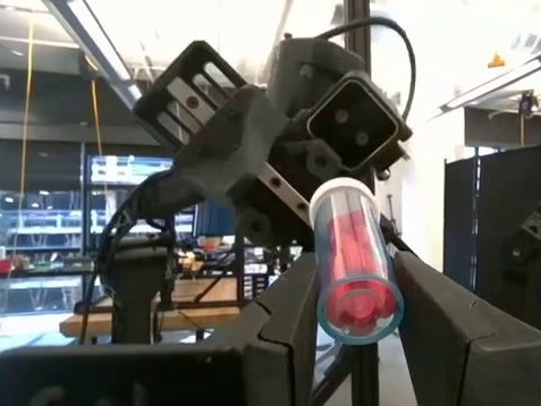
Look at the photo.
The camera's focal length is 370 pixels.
Question: How wide is the vial @ column 352, row 260, so I know how far to open the claw? No need to be exact.
Answer: The vial @ column 352, row 260 is approximately 0.02 meters in width.

Question: Camera-to-vial @ column 352, row 260 range? No need to be exact.
Answer: The z-distance from the camera to the vial @ column 352, row 260 is 0.10 meters.

